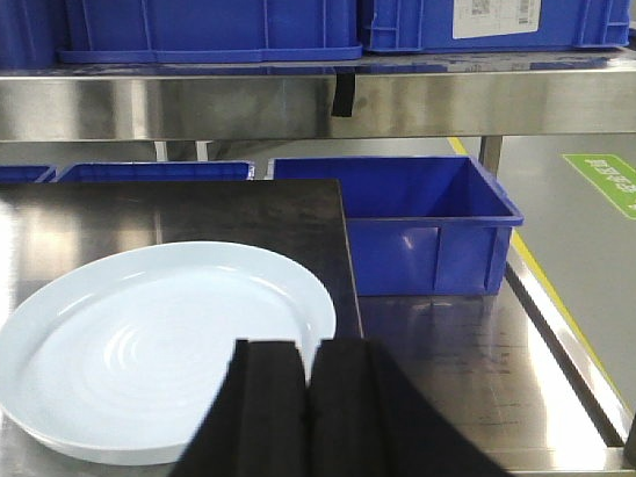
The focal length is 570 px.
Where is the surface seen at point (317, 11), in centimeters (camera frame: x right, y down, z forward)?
(-0.1, -25.7, 64.2)

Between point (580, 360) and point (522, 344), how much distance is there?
0.328 ft

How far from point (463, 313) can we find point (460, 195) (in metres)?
0.25

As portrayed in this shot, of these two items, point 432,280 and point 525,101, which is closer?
point 525,101

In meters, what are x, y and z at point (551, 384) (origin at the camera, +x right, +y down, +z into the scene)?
(0.379, 0.237, 0.956)

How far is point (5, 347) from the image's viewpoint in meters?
0.29

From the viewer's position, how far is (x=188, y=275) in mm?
372

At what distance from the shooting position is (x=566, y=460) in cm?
80.0

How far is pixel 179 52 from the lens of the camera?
65.4cm

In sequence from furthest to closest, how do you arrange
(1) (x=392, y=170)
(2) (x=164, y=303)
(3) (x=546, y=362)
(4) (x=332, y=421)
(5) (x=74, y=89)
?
(1) (x=392, y=170) → (3) (x=546, y=362) → (5) (x=74, y=89) → (2) (x=164, y=303) → (4) (x=332, y=421)

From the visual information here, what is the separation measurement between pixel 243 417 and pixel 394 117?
464mm

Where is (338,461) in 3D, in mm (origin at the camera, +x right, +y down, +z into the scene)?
(3, 32, 83)

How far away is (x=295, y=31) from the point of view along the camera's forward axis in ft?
2.13

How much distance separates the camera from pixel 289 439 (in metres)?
0.09

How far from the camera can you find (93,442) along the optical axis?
0.837ft

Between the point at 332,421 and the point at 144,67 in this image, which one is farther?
the point at 144,67

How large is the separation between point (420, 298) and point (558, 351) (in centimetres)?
28.6

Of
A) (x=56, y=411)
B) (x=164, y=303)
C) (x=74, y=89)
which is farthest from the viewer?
(x=74, y=89)

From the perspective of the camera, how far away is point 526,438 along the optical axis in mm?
854

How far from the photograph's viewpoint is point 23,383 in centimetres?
28.4

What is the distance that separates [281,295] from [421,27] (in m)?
0.42

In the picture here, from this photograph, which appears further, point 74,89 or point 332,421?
point 74,89

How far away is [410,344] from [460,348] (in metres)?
0.09
